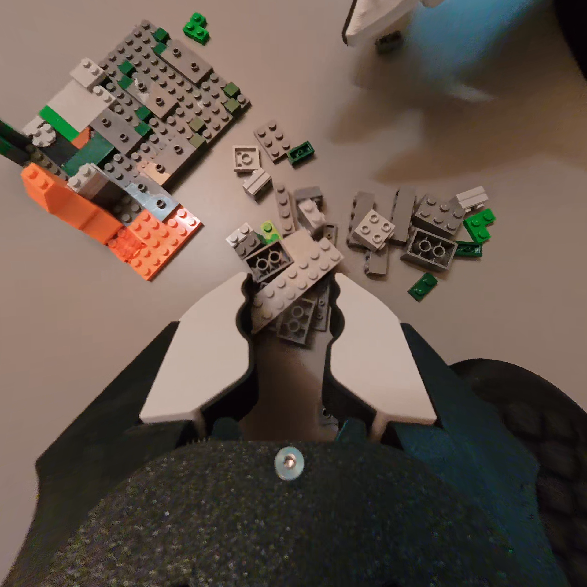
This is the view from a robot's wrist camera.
Q: Compare the depth of the long light grey plate at pixel (x=298, y=272) and pixel (x=101, y=3); which is closer to the camera?
A: The long light grey plate at pixel (x=298, y=272).
Q: Please tell me the depth of pixel (x=7, y=285) as seen from the camera.
A: 15.2 centimetres.
Q: What's the z-distance of pixel (x=152, y=3) from the camera?
A: 17.3 centimetres.
Q: Guess how far pixel (x=393, y=249) is from the lens.
A: 14.8 centimetres.
Q: How far does pixel (x=362, y=230) lie from the point of view of this shot?
A: 13.2 centimetres.
Q: What's the as-the-crow-flies distance from pixel (x=200, y=102) to the long light grey plate at pixel (x=298, y=272)?
A: 13.2 centimetres.
Q: What depth would a depth sensor at the camera report for pixel (x=200, y=102)?
A: 16.0 centimetres.
